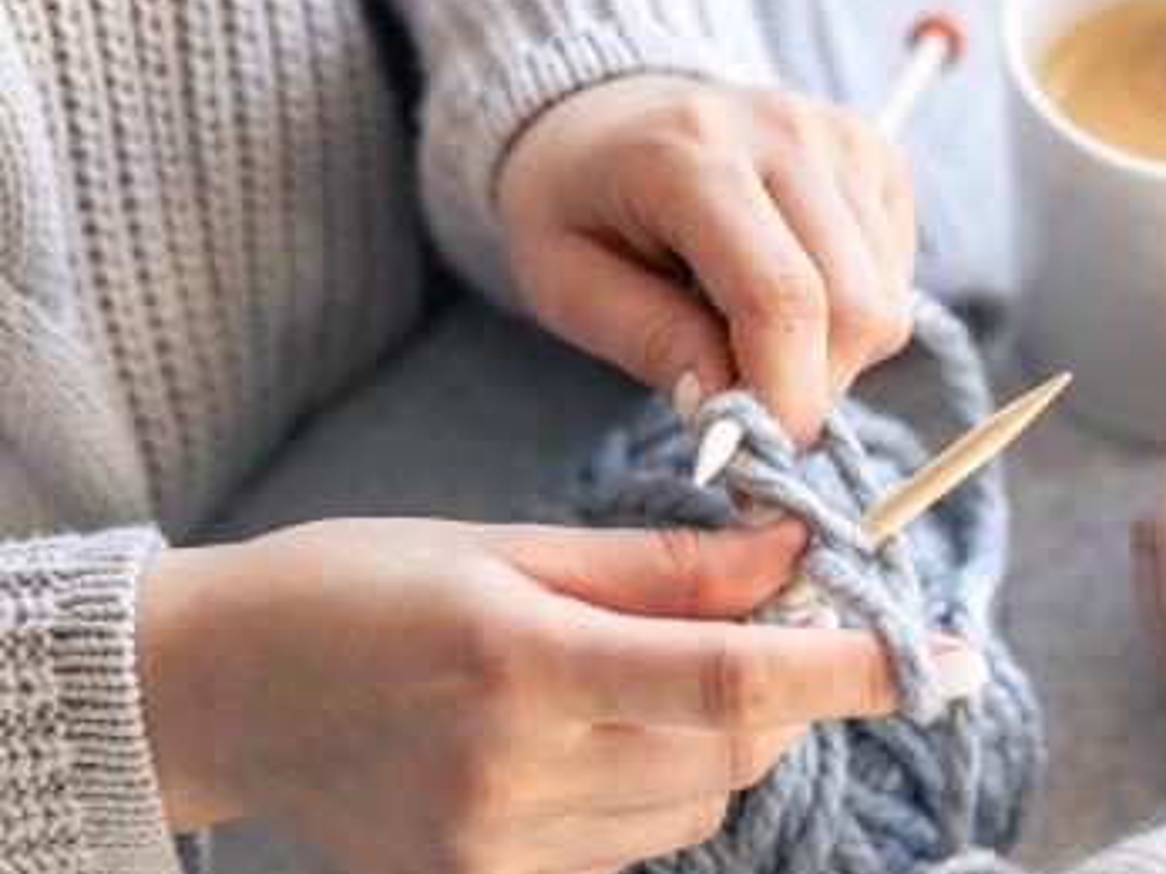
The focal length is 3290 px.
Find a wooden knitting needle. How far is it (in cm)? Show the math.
Pixel: (892, 119)
Endpoints: (697, 485), (949, 15)
Apparent size = √((949 - 697)² + (485 - 15)²) = 533 px
True size ≈ 11.5 cm
Distance = focal length · true size / apparent size = 3290 · 11.5 / 533 = 71.0 cm
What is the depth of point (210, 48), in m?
0.649
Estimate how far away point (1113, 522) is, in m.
0.733
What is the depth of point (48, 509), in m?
0.659
